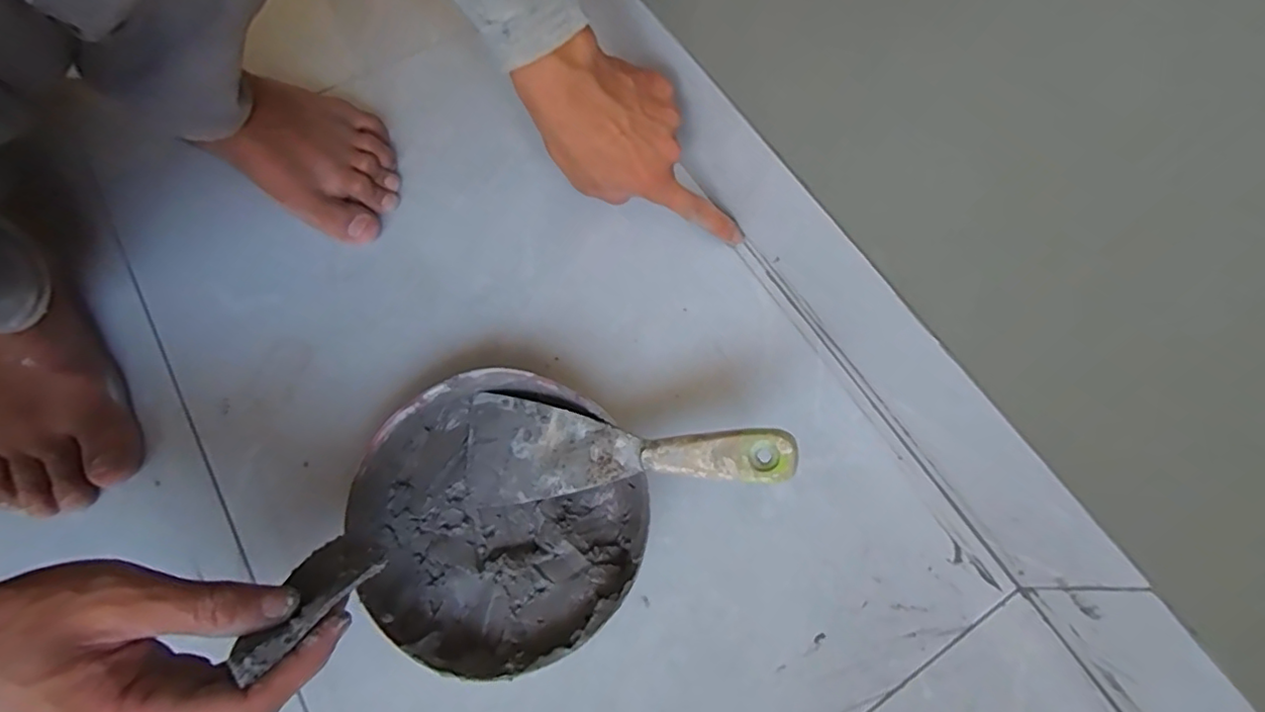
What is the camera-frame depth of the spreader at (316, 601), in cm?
26.9
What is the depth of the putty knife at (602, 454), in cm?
35.9
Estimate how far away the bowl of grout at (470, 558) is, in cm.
36.7
